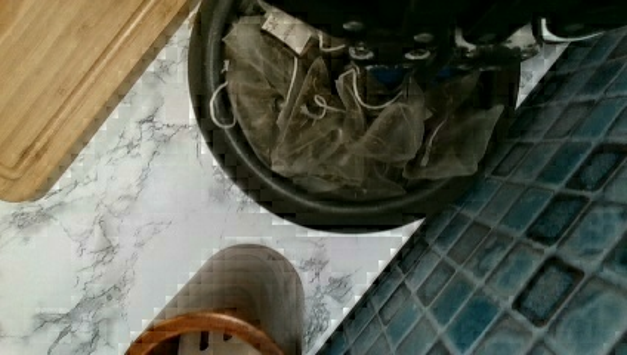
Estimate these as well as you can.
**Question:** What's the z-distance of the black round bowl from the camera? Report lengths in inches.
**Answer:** 8.3 inches

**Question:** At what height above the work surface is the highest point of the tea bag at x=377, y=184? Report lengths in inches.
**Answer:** 5.6 inches

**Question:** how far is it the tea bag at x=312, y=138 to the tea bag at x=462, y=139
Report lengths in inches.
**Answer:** 2.6 inches

